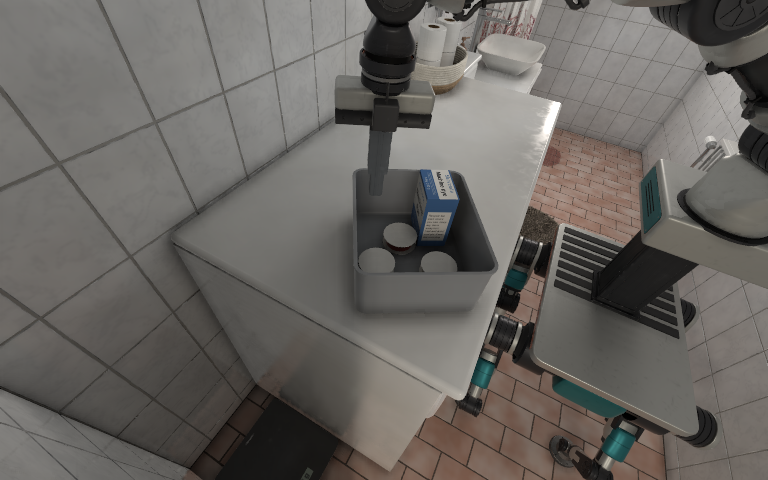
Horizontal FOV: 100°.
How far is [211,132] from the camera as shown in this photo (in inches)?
25.36

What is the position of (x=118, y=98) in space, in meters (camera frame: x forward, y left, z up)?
(0.480, 0.396, 0.211)

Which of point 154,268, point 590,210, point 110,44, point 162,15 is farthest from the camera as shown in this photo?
point 590,210

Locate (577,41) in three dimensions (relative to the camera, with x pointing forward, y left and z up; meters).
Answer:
(2.550, -1.532, 1.571)

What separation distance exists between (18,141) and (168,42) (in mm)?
247

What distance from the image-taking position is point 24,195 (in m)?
0.429

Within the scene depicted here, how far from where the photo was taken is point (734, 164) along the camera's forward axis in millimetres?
571

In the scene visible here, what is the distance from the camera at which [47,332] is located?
1.710ft

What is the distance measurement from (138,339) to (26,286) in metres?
0.259

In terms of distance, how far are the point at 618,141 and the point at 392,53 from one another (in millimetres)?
3295

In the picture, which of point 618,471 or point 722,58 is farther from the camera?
point 618,471

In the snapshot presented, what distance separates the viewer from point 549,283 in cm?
91.7

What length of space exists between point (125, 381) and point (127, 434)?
0.579ft

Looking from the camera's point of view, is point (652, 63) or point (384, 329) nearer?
point (384, 329)

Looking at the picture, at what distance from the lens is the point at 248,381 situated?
121.1 cm

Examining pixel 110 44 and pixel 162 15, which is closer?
pixel 110 44

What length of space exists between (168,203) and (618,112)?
3.334m

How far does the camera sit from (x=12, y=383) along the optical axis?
0.505 m

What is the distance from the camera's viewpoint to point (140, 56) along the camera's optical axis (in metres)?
0.484

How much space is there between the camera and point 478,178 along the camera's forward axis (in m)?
0.863

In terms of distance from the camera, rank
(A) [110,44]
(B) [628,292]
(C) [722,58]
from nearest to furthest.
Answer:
1. (C) [722,58]
2. (A) [110,44]
3. (B) [628,292]

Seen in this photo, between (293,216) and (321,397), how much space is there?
1.735 ft

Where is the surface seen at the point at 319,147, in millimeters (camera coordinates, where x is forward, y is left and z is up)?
(901, 180, 259)
